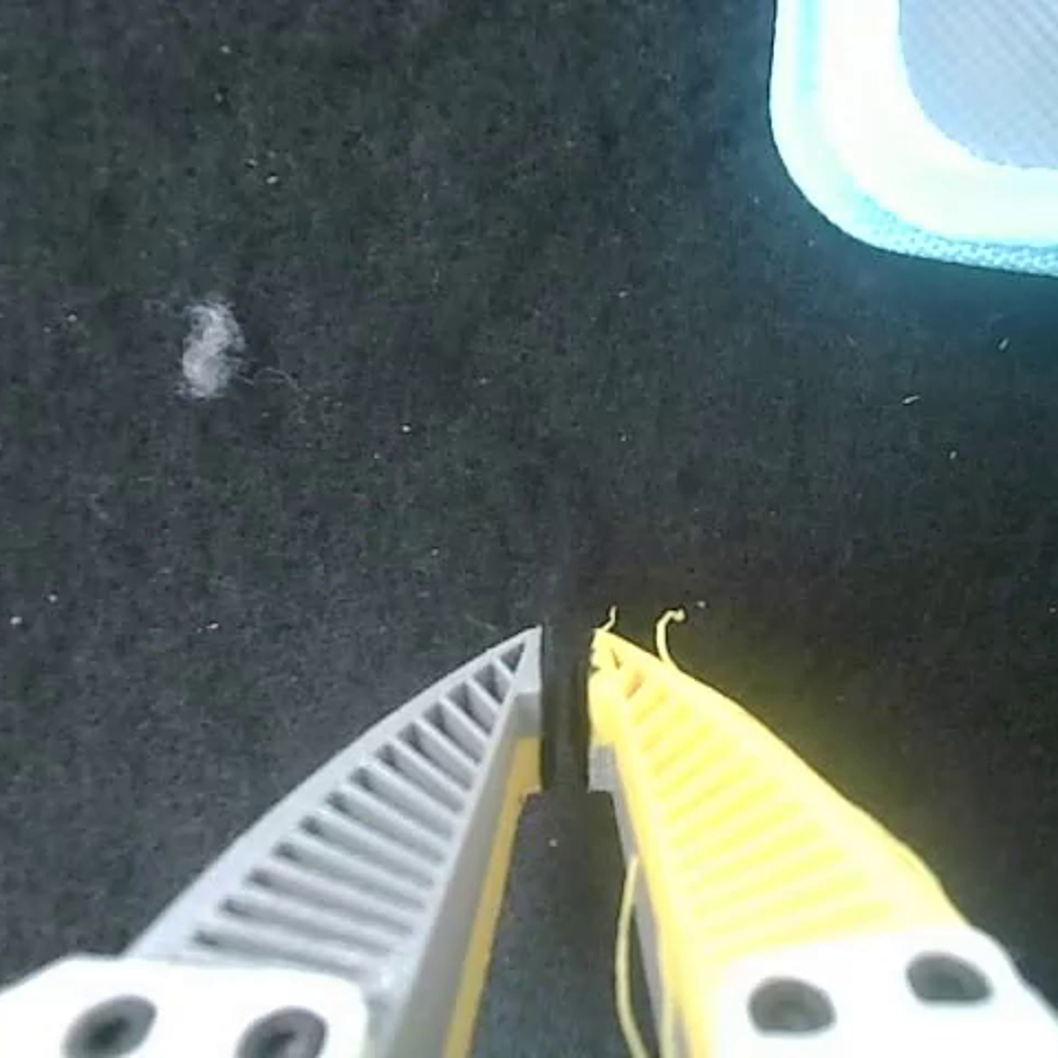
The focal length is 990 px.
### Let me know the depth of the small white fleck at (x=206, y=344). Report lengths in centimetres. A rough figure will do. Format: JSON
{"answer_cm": 19}

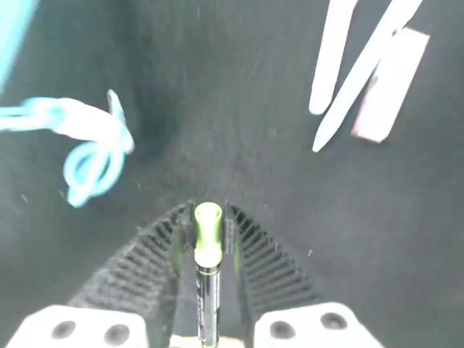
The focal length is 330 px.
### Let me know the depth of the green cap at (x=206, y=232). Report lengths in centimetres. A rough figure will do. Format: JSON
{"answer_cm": 12}

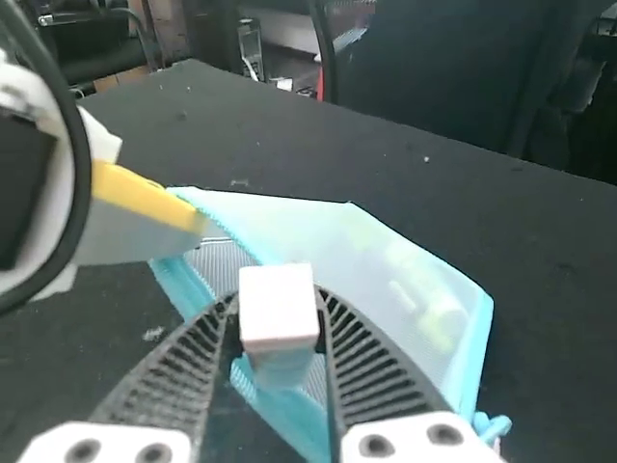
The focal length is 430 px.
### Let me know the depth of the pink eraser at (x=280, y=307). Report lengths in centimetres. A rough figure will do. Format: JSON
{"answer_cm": 12}

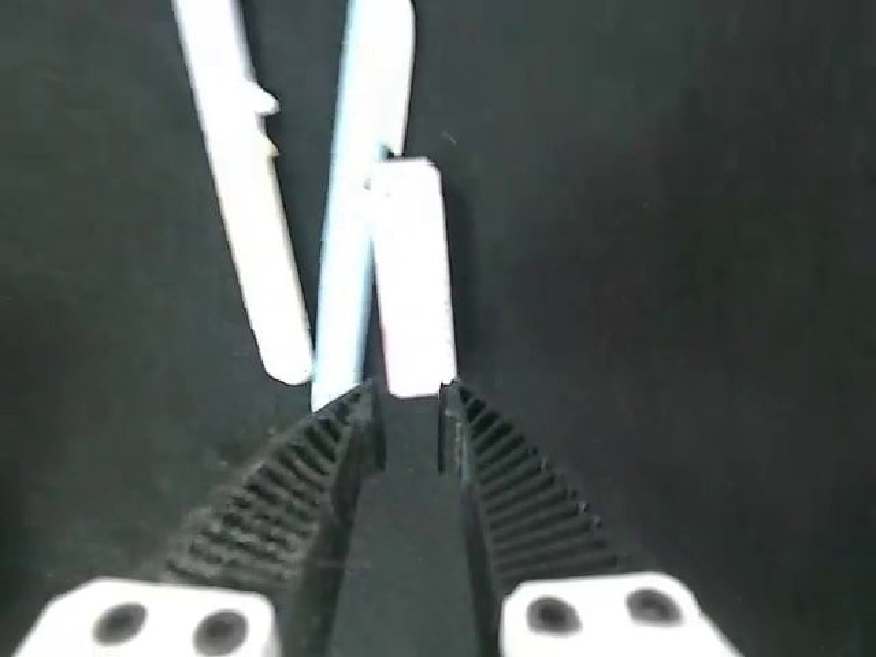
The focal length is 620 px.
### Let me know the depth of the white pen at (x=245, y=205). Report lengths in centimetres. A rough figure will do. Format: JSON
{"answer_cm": 16}

